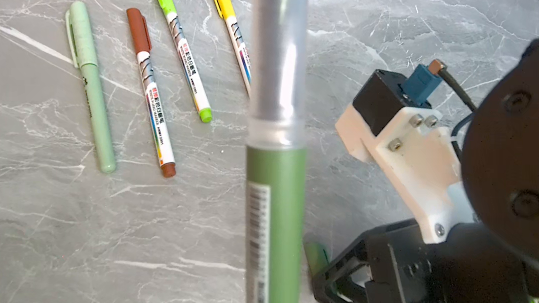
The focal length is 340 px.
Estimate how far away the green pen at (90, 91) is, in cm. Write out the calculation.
True span ≈ 13.6 cm
Endpoints: (73, 2), (107, 173)
Span in the image = √((107 - 73)² + (173 - 2)²) = 174 px
Distance = focal length × true span / span in the image = 340 × 13.6 / 174 = 26.6 cm
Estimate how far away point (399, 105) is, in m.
0.185
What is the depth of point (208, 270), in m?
0.229
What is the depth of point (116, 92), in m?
0.261
